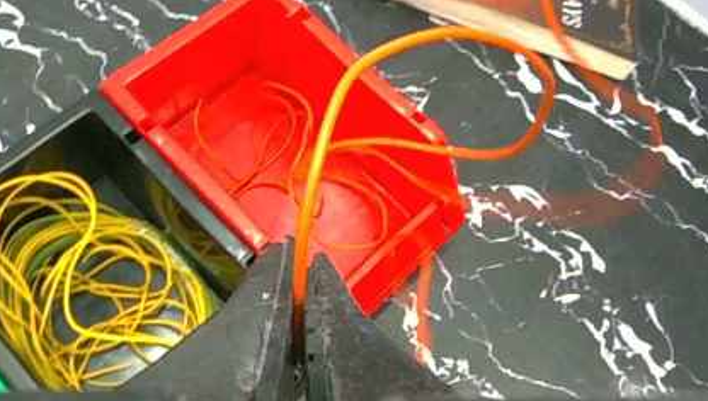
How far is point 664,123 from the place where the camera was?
532 millimetres

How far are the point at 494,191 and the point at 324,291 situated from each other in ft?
1.252

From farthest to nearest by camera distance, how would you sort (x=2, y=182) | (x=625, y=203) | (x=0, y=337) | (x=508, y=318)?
(x=625, y=203), (x=508, y=318), (x=2, y=182), (x=0, y=337)

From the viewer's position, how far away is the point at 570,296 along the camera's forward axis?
1.530 ft

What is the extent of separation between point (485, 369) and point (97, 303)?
22.5 centimetres

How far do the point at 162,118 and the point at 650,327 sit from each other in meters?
0.325

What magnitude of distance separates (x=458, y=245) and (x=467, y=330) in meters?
0.053

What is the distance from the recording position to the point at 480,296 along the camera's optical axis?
454 mm

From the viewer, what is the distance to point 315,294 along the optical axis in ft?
0.376

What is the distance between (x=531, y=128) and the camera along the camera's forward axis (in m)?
0.507

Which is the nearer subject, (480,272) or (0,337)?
(0,337)

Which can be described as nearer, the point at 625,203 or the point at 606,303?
the point at 606,303

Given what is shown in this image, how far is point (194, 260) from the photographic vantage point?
0.406 m

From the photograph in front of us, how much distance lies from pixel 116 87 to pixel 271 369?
311 millimetres

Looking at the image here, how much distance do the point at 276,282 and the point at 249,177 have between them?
330mm

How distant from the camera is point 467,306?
0.450m

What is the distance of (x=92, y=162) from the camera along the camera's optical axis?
39.8cm

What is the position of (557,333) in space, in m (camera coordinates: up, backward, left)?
(-0.080, -0.455, -0.122)

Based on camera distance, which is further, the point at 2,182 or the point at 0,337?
the point at 2,182

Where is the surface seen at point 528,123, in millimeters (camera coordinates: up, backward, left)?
(53, -509, -119)

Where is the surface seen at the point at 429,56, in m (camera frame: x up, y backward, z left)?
(0.100, -0.513, -0.052)

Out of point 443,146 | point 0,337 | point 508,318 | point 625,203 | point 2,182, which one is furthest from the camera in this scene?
point 625,203

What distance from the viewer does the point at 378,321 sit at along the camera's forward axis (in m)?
0.435
